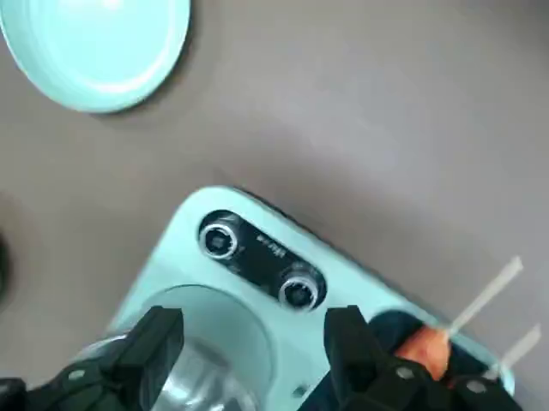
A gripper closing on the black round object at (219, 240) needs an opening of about 3.3 centimeters.
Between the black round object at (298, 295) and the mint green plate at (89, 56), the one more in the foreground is the black round object.
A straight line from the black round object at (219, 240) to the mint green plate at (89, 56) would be 24.6 centimeters long.
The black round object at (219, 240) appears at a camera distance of 29.1 centimeters.
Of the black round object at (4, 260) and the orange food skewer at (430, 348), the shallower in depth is the orange food skewer.
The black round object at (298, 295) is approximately 2.4 centimeters in width.
